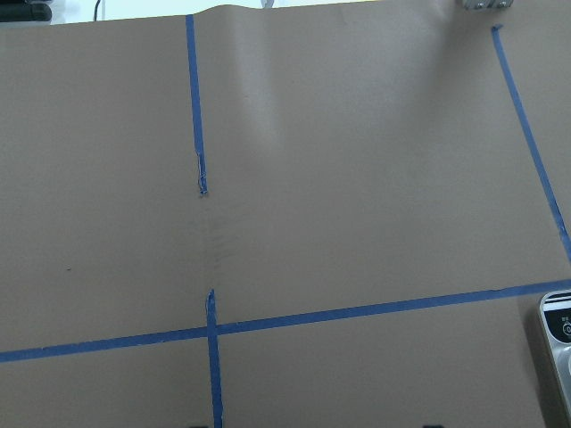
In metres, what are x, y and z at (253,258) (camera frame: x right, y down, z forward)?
(-0.035, 0.045, 0.447)

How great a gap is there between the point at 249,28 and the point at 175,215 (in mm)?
266

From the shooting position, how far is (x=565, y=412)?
0.41 meters

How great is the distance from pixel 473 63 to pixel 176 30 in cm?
38.5

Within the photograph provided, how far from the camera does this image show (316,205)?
46.8cm

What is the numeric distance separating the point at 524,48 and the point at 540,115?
0.328 ft

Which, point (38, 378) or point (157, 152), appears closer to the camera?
point (38, 378)

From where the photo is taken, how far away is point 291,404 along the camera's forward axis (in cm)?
40.5

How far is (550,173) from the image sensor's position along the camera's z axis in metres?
0.49

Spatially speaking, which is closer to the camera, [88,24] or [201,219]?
[201,219]

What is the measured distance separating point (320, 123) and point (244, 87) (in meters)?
0.10

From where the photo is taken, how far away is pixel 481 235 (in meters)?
0.46

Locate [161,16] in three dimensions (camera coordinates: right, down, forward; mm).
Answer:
(-163, -261, 541)

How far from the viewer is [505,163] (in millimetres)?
492

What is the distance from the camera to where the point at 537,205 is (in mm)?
477

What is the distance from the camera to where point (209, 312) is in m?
0.43

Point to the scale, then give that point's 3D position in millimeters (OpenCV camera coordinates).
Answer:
(558, 357), at (267, 138, 406)
